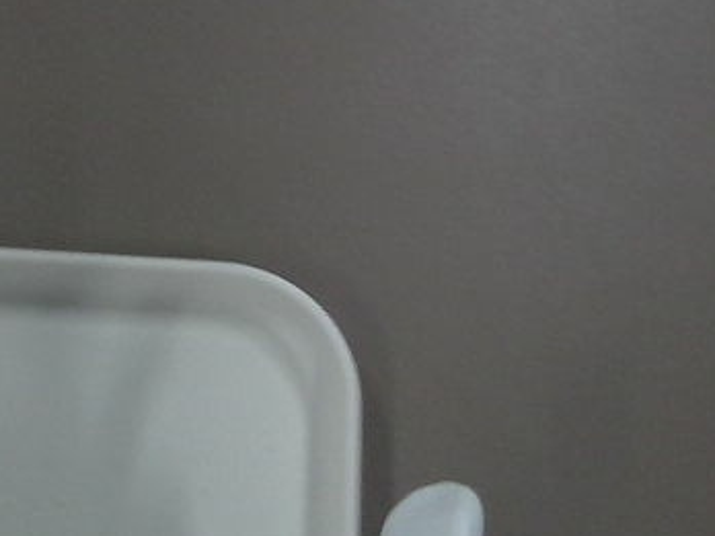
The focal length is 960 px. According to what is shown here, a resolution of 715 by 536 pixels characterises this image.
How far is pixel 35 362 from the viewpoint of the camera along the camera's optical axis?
8.83 inches

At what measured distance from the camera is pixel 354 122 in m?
0.27

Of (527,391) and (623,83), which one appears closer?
(527,391)

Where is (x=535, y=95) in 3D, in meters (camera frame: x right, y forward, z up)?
(0.053, 0.285, 0.051)

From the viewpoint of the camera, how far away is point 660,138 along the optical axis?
11.49 inches

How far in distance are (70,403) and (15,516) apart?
2.8 cm

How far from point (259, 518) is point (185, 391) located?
0.116 feet

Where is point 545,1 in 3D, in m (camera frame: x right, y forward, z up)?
(0.058, 0.297, 0.083)

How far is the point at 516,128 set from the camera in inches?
11.02

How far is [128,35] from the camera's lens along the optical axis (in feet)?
0.84

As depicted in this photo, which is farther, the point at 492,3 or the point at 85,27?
the point at 492,3

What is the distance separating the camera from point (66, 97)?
0.25 metres

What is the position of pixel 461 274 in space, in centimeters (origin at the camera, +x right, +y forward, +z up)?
(2.8, 26.1, -0.2)

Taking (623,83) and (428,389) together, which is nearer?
(428,389)

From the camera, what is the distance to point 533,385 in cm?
25.6

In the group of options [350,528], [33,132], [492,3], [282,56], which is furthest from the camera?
[492,3]

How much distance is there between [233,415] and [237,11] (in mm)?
114

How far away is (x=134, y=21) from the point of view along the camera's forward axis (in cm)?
25.9

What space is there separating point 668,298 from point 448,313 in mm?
67

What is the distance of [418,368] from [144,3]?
0.408 feet

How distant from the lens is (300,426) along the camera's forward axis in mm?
236

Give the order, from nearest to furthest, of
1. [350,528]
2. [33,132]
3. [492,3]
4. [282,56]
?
[350,528]
[33,132]
[282,56]
[492,3]

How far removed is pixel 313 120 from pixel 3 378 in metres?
0.11
